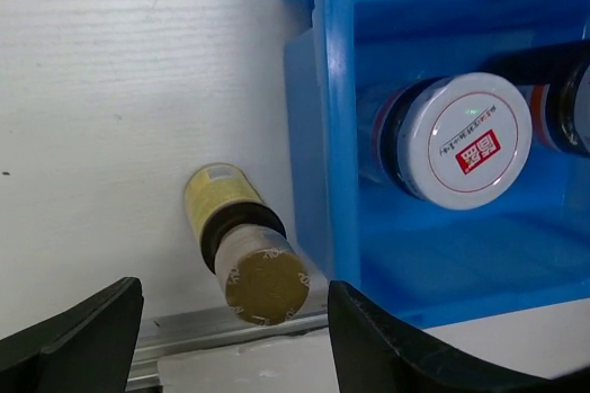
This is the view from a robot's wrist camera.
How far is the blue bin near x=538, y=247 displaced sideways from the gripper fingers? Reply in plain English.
Measured sideways from the fingers, the position of the blue bin near x=538, y=247 is 17.9 cm right.
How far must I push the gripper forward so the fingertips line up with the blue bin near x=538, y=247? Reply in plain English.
The axial distance from the jaws to the blue bin near x=538, y=247 is 8.2 cm.
